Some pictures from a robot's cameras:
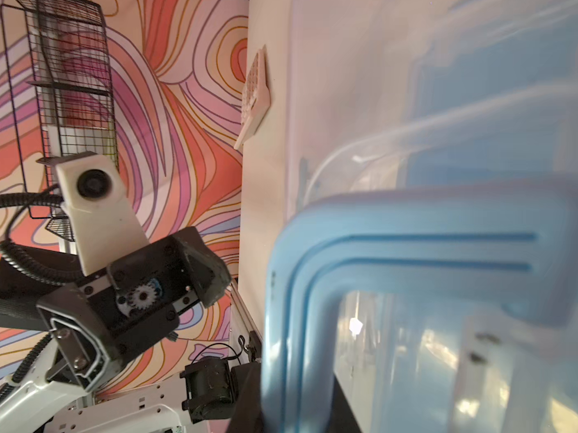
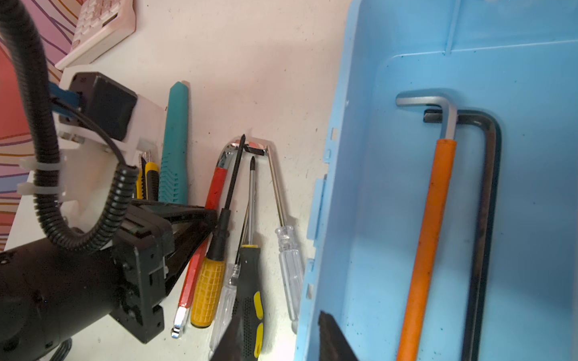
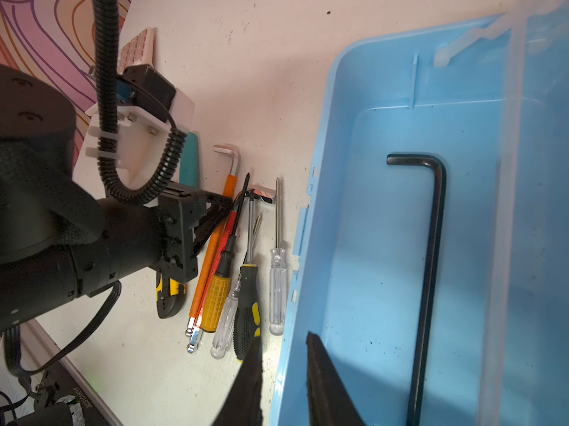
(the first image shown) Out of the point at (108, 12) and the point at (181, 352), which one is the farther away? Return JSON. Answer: {"result": "point at (181, 352)"}
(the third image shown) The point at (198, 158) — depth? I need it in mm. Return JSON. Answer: {"result_mm": 320}
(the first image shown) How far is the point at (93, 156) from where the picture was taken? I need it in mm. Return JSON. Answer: {"result_mm": 197}
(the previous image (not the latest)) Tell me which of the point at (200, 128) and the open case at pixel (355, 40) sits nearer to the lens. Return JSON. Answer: {"result": "open case at pixel (355, 40)"}
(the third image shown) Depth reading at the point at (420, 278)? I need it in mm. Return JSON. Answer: {"result_mm": 189}
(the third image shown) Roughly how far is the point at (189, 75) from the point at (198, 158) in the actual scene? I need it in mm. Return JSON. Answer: {"result_mm": 136}
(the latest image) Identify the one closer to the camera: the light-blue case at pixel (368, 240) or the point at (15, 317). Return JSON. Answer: {"result": "point at (15, 317)"}
